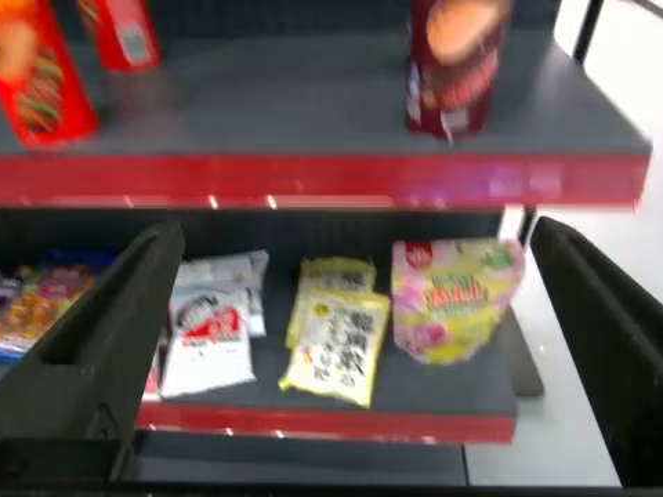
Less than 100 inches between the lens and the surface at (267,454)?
Yes.

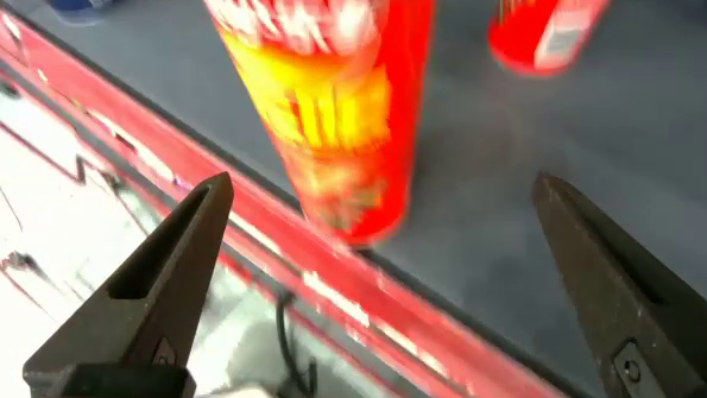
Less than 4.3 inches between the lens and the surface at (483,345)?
No.

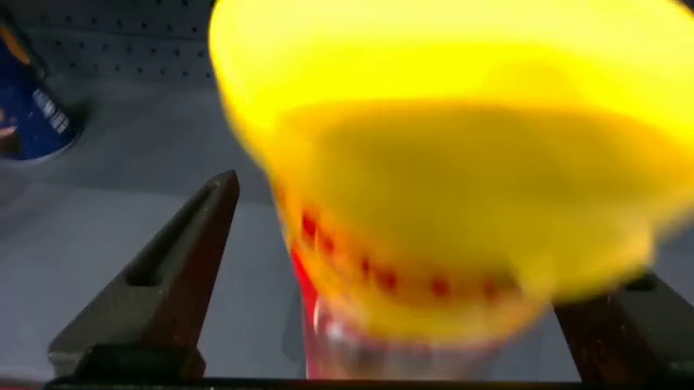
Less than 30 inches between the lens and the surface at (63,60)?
Yes.

